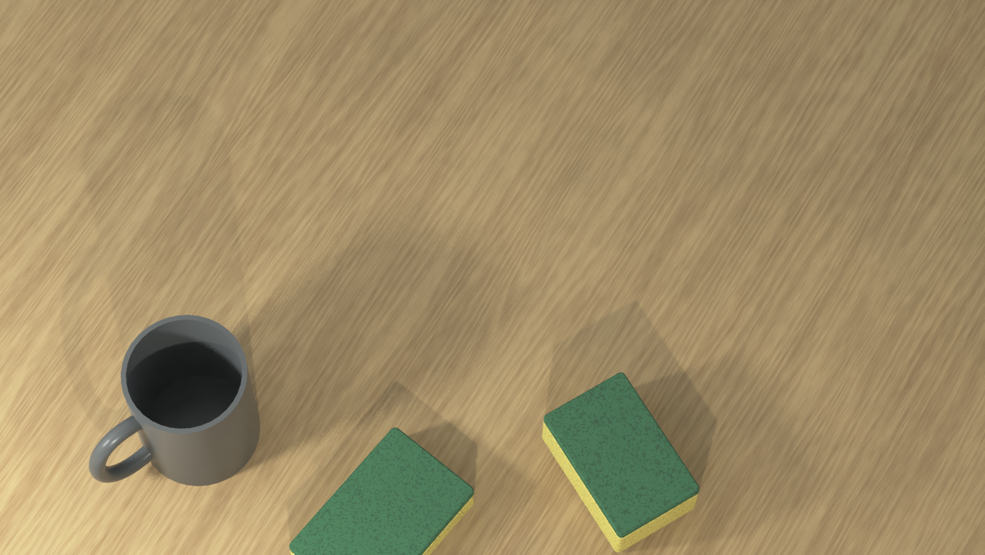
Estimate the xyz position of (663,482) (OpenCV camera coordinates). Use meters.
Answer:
(0.100, 0.120, 1.474)

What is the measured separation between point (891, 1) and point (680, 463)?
14.35 inches

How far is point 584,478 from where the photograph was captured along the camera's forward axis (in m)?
1.474

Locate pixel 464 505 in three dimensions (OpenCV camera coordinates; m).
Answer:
(-0.017, 0.135, 1.483)

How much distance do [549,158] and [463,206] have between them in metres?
0.065

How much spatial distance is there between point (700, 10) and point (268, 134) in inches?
11.52

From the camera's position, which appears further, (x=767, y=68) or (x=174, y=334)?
(x=767, y=68)

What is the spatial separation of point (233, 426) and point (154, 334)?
7.0 cm

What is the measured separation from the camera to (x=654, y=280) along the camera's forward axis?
156.3 centimetres

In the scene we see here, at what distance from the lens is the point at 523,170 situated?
1.591 metres

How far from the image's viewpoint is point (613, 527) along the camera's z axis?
1465mm

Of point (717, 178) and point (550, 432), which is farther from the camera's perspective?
point (717, 178)

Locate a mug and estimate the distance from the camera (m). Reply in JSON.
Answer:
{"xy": [182, 394], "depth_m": 1.527}

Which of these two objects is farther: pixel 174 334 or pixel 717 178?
pixel 717 178

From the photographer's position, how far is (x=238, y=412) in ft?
4.718

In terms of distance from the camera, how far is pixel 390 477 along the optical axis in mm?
1486

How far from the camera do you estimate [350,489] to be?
1.482 m

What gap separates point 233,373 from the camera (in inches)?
59.26
